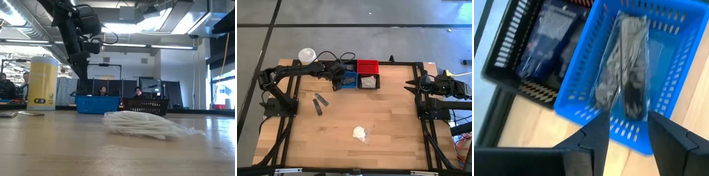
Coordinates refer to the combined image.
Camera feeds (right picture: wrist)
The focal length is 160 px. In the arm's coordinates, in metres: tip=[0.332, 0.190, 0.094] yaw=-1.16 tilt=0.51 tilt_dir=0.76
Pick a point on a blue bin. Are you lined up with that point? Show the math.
Blue bin: at (690, 33)
Spot straight below the gripper: (635, 113)
Gap right in the picture ≈ 0.061 m
Gap up in the picture ≈ 0.084 m
Picture right, in the arm's axes = (cos(yaw), sin(yaw)) = (cos(-1.16), sin(-1.16)) = (0.399, -0.917)
Picture up, in the arm's axes = (-sin(yaw), cos(yaw)) = (0.917, 0.399)
Move = gap right × picture right + gap up × picture up = 0.061 × (0.399, -0.917) + 0.084 × (0.917, 0.399) = (0.101, -0.022) m
Target = tip + move = (0.332, 0.190) + (0.101, -0.022) = (0.433, 0.168) m
Length of the move = √(0.101² + (-0.022)²) = 0.103 m
Lined up (within 0.02 m)? 0.103 ≥ 0.02, so no
